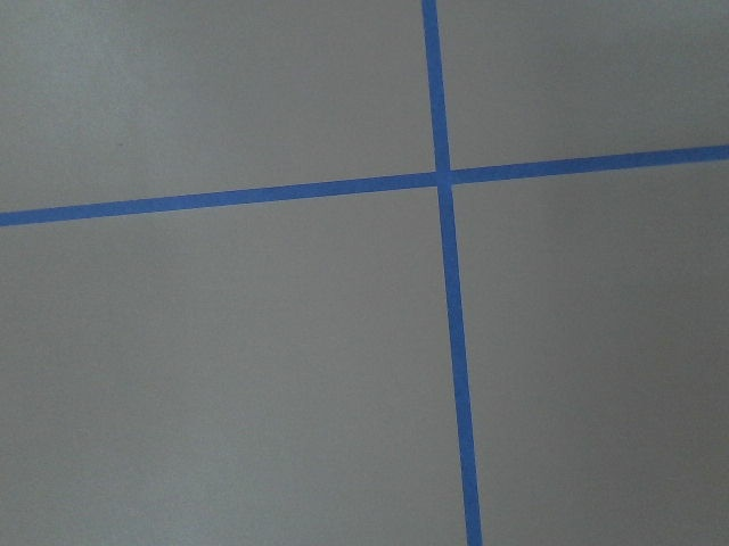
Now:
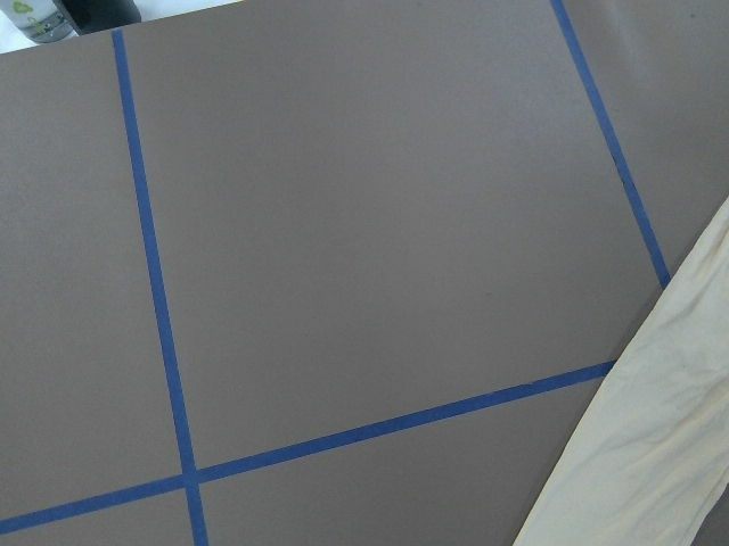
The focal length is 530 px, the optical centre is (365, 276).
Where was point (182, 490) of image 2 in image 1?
[434, 188]
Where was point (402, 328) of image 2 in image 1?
[708, 50]
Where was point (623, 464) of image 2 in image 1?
out of view
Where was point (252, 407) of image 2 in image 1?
[517, 115]
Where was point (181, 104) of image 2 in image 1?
out of view
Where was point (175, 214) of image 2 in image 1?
out of view
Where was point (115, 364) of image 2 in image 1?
[367, 46]
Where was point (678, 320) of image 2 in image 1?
out of view
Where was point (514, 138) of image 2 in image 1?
out of view
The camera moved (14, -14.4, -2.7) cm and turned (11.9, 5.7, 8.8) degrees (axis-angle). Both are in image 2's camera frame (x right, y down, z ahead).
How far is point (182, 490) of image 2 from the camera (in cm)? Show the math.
In image 1: (434, 188)
Lens distortion: small
With the camera's turn undone = (434, 188) rotated by (-11.9, -5.7, -8.8) degrees = (375, 293)
Disparity in y = 293 − 490 = -197 px
Pixels from centre = 293 − 276 = 17 px
Depth = (focal length × move down − pixels from centre × move ahead) ÷ disparity = (530 × (-14.4) − 17 × (-2.7)) ÷ (-197) = (-7632 − (-45.9)) ÷ (-197) = -7586.1 ÷ (-197) = 38.5 cm
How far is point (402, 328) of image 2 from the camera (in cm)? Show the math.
In image 1: (708, 50)
Lens distortion: small
With the camera's turn undone = (708, 50) rotated by (-11.9, -5.7, -8.8) degrees = (592, 140)
Disparity in x = 592 − 402 = 190 px
Pixels from centre = 592 − 365 = 227 px
Depth = (focal length × move right − pixels from centre × move ahead) ÷ disparity = (530 × 14 − 227 × (-2.7)) ÷ 190 = (7420 − (-612.9)) ÷ 190 = 8032.9 ÷ 190 = 42.3 cm
